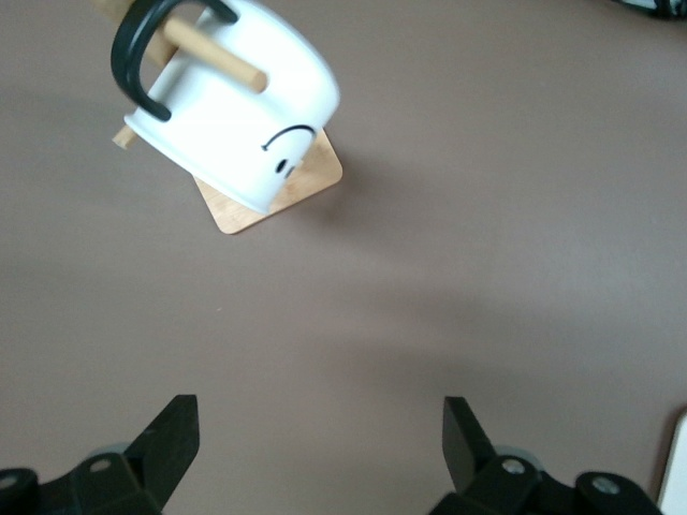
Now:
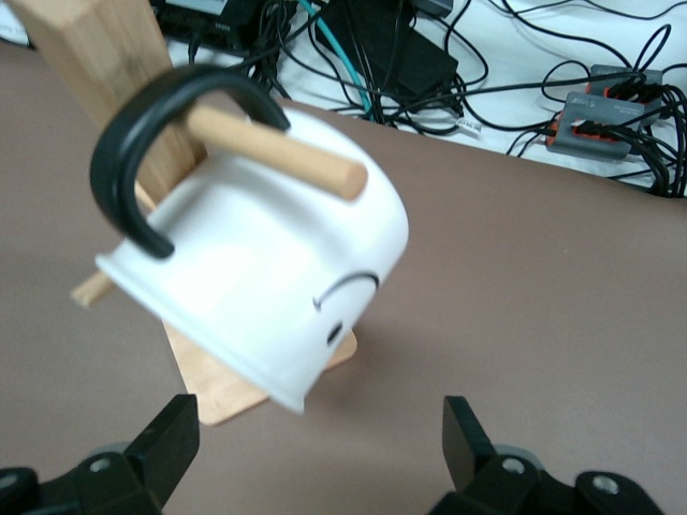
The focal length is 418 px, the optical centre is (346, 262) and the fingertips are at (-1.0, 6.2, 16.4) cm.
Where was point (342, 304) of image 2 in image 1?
[286, 147]
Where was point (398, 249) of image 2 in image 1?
[331, 107]
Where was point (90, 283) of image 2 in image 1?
[123, 132]
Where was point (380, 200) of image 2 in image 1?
[310, 74]
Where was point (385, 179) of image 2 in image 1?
[315, 56]
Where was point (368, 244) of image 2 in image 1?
[302, 106]
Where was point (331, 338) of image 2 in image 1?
[278, 169]
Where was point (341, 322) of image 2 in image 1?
[286, 158]
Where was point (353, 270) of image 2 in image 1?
[291, 125]
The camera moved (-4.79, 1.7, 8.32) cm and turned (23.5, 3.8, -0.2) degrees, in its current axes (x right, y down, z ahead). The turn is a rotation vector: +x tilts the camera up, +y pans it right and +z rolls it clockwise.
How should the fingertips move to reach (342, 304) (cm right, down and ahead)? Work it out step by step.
Match in image 1: (286, 147)
Lens distortion: small
Without the rotation = (286, 147) rotated by (-23.5, -3.8, 0.2) degrees = (259, 321)
Parallax in x = 259 - 342 = -83 px
Pixels from centre = 259 - 346 = -87 px
Depth = (focal length · move right - pixels from centre · move ahead) / parallax = (418 · (-4.79) - (-87) · 8.32) / (-83) = (-2002.22 - (-723.84)) / (-83) = -1278.38 / (-83) = 15.4 cm
Right of the camera = (x - centre x) · depth / focal length = (342 - 346) · 15.4 / 418 = -0.1 cm
Down from the camera = (y - centre y) · depth / focal length = (304 - 262) · 15.4 / 418 = 1.5 cm
Offset = (right, down, depth) - fingertips = (-0.1, 1.5, 15.4) - (-1.0, 6.2, 16.4) = (0.9, -4.7, -1.0) cm
Is that point where the fingertips would close? no
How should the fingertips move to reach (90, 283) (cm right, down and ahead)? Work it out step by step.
Match in image 1: (123, 132)
Lens distortion: small, but the point shifts too little to triangulate reliably
Depth ≈ 18.4 cm
Right of the camera ≈ -11.4 cm
Down from the camera ≈ 1.0 cm
Offset = (right, down, depth) - fingertips = (-11.4, 1.0, 18.4) - (-1.0, 6.2, 16.4) = (-10.4, -5.2, 2.0) cm
Is that point where the fingertips would close? no
